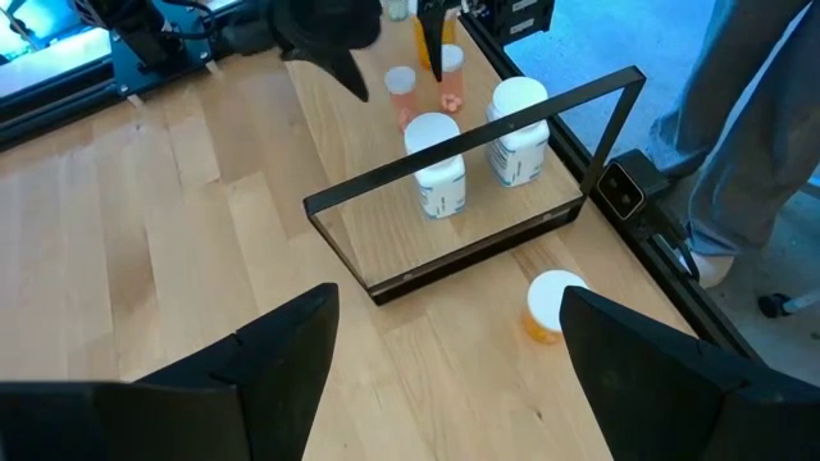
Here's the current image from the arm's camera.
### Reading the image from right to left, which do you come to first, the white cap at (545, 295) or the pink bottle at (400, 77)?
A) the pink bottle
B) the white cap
B)

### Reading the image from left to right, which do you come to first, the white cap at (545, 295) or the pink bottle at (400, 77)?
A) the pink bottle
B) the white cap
A)

